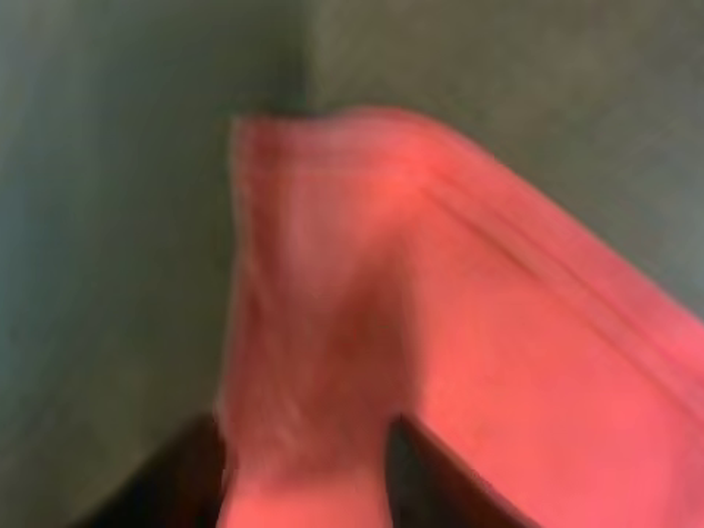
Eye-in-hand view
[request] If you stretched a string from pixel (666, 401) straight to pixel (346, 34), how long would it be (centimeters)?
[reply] About 11.1 cm, straight-line.
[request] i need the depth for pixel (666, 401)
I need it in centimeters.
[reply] Roughly 10.5 cm.
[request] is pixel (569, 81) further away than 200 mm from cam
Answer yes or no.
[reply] no
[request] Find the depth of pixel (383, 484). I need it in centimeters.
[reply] Depth: 12.8 cm.
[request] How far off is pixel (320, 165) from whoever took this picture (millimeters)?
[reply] About 123 mm.
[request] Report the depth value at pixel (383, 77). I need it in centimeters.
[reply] 12.0 cm or so.
